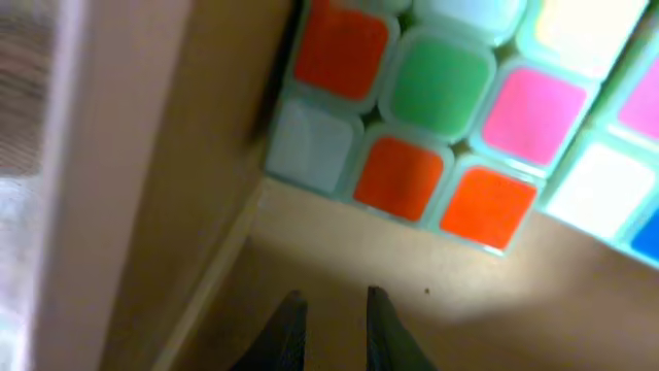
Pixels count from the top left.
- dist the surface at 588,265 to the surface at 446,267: 5.5 cm
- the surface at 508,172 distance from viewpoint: 6.5 cm
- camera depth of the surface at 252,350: 6.1 cm
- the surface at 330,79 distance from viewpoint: 6.4 cm
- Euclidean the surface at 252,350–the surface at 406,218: 3.9 cm
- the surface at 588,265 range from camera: 13.0 cm
